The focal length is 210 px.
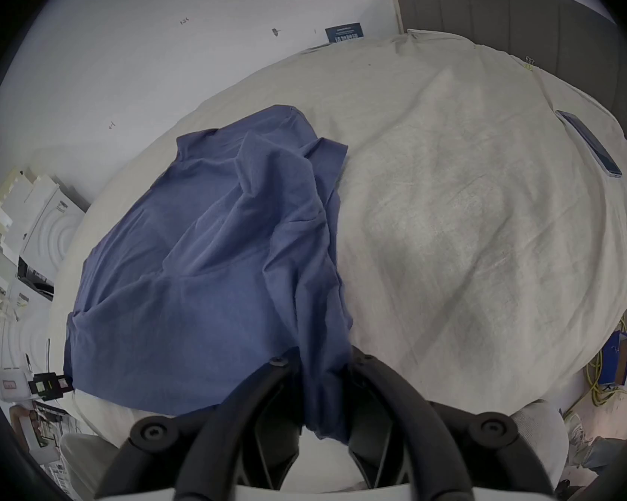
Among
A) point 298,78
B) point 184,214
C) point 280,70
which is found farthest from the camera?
point 280,70

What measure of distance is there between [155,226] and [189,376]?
0.201 metres

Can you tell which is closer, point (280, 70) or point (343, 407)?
point (343, 407)

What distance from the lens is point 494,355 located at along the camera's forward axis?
82 mm

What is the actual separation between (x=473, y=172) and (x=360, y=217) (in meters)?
0.111

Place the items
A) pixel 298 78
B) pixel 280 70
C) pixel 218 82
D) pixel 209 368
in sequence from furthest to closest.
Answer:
pixel 218 82
pixel 280 70
pixel 298 78
pixel 209 368

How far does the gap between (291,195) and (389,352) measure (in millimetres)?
130

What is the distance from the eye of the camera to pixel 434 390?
0.285ft

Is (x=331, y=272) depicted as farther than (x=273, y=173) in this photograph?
No

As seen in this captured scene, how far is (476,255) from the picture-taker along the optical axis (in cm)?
11.2

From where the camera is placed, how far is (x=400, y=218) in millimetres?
143

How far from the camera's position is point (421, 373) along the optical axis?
0.094 metres

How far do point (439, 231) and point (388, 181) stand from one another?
0.202 feet

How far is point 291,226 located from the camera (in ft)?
0.482

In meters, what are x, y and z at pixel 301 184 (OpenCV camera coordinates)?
(-0.010, -0.051, 0.160)

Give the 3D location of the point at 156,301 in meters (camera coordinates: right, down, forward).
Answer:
(-0.159, 0.050, 0.173)

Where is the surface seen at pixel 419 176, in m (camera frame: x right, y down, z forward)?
(0.088, -0.063, 0.156)

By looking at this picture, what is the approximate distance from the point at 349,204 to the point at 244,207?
82 millimetres

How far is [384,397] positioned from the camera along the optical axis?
0.058 m

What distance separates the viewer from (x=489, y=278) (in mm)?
102

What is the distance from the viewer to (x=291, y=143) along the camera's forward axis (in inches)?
8.65

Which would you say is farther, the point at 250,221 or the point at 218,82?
the point at 218,82

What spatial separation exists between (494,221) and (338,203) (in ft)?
0.401
